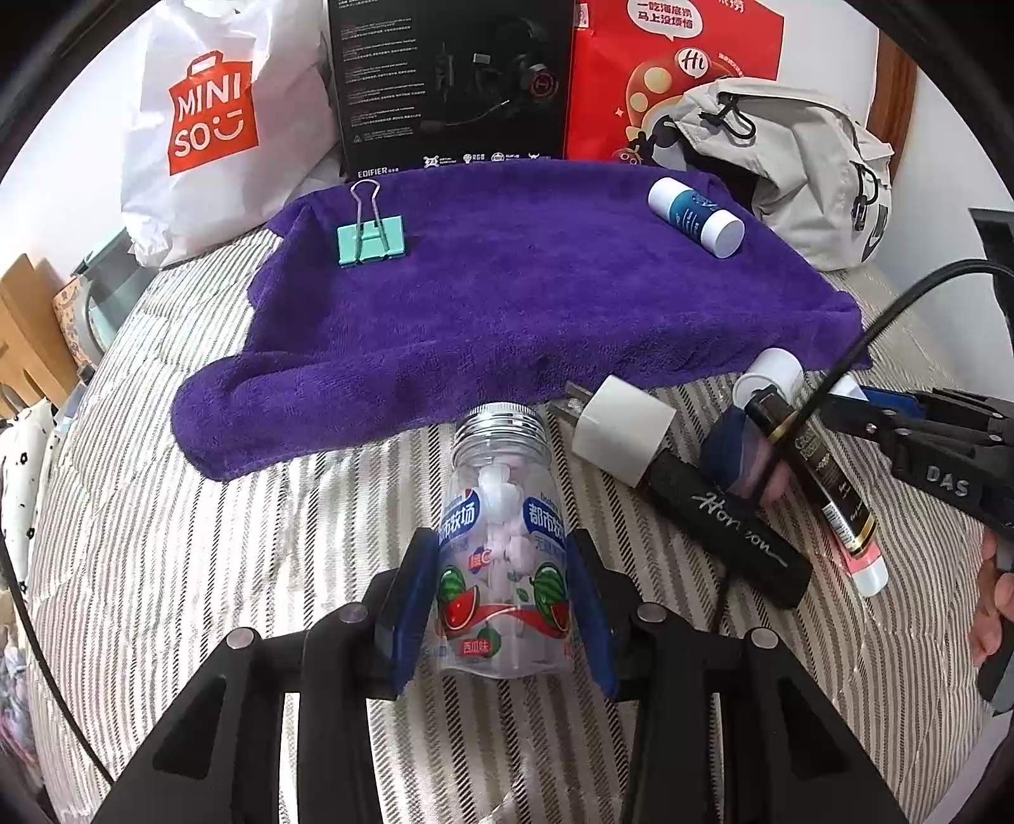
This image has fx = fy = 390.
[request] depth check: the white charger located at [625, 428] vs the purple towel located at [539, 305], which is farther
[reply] the purple towel
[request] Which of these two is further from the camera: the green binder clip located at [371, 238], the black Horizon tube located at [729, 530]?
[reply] the green binder clip
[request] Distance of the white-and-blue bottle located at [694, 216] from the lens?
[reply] 22.2 centimetres
